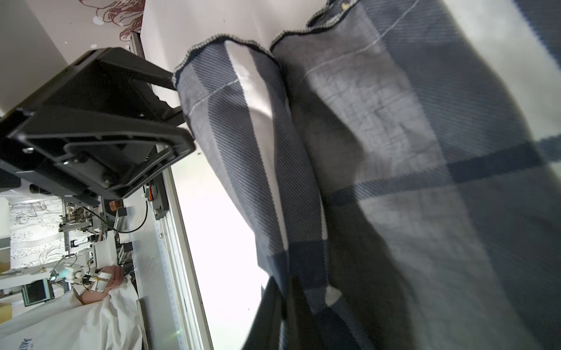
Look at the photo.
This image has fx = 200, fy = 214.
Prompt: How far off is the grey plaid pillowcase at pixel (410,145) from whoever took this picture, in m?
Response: 0.081 meters

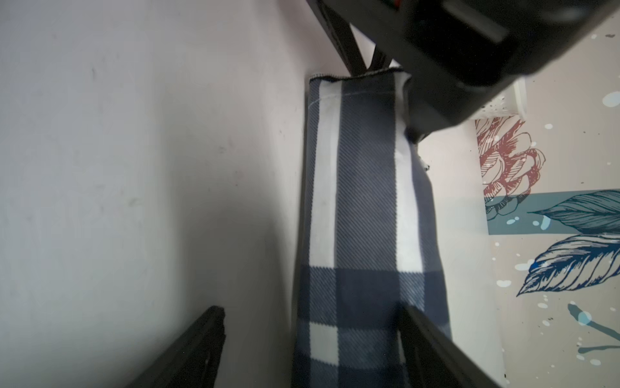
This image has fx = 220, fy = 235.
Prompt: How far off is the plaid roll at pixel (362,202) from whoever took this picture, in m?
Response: 0.104 meters

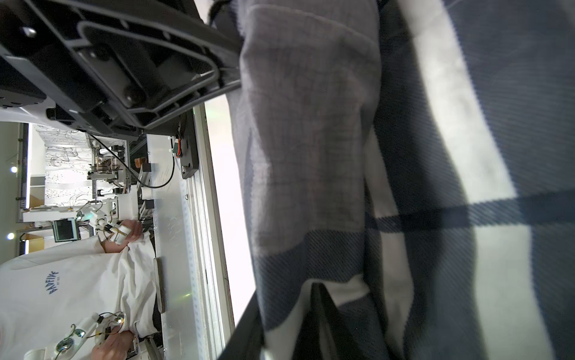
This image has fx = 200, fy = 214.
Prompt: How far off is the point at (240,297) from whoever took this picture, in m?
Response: 0.237 meters

